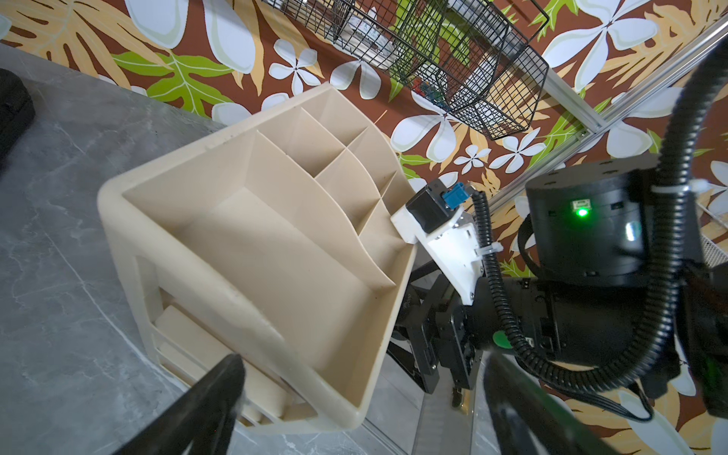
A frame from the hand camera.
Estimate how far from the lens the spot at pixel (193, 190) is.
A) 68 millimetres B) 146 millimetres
B)
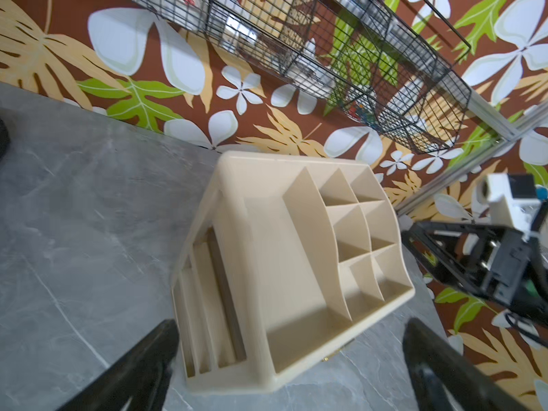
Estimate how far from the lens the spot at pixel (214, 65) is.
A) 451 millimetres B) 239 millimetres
A)
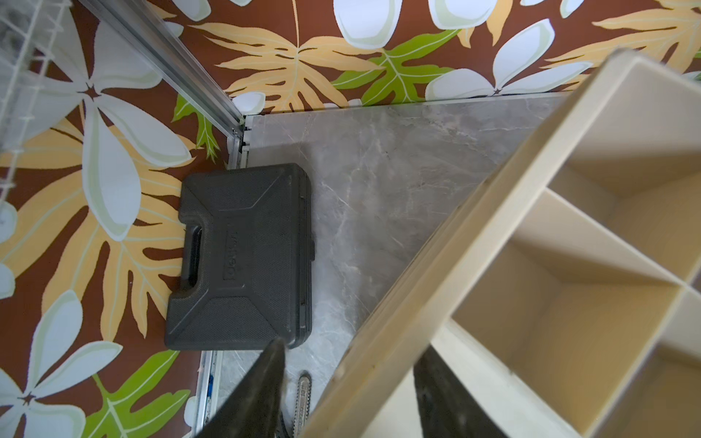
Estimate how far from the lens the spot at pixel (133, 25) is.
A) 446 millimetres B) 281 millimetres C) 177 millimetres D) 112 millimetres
B)
